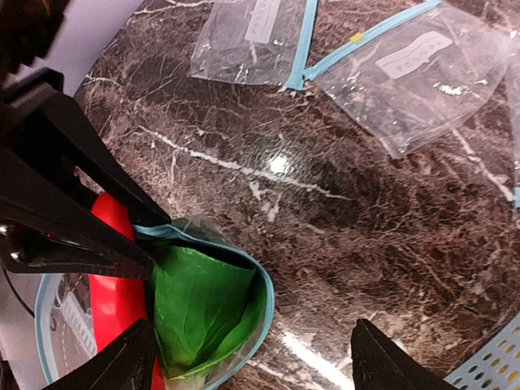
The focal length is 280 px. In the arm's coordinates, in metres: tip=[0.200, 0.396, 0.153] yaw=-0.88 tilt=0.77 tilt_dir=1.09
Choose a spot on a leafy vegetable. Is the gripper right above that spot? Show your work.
Leafy vegetable: at (201, 290)
Going straight down, the gripper lands at: (313, 296)
Gap right in the image ≈ -0.027 m
Gap up in the image ≈ 0.016 m
Image right, in the arm's axes = (cos(yaw), sin(yaw)) = (cos(-0.88), sin(-0.88)) = (0.637, -0.771)
Image up, in the arm's axes = (-sin(yaw), cos(yaw)) = (0.771, 0.637)
Move = gap right · image right + gap up · image up = -0.027 · (0.637, -0.771) + 0.016 · (0.771, 0.637) = (-0.005, 0.031) m
New position = tip + move = (0.200, 0.396) + (-0.005, 0.031) = (0.195, 0.427) m
Length of the move = √((-0.005)² + 0.031²) = 0.031 m
Lined up (within 0.02 m)? 0.031 ≥ 0.02, so no
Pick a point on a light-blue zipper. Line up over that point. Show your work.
Light-blue zipper: at (409, 14)
Going straight down, the gripper lands at: (313, 296)
Gap right in the image ≈ 0.137 m
Gap up in the image ≈ 0.279 m
Image right, in the arm's axes = (cos(yaw), sin(yaw)) = (cos(-0.88), sin(-0.88)) = (0.637, -0.771)
Image up, in the arm's axes = (-sin(yaw), cos(yaw)) = (0.771, 0.637)
Move = gap right · image right + gap up · image up = 0.137 · (0.637, -0.771) + 0.279 · (0.771, 0.637) = (0.302, 0.072) m
New position = tip + move = (0.200, 0.396) + (0.302, 0.072) = (0.502, 0.468) m
Length of the move = √(0.302² + 0.072²) = 0.310 m
Lined up before the move (within 0.02 m)? 0.310 ≥ 0.02, so no
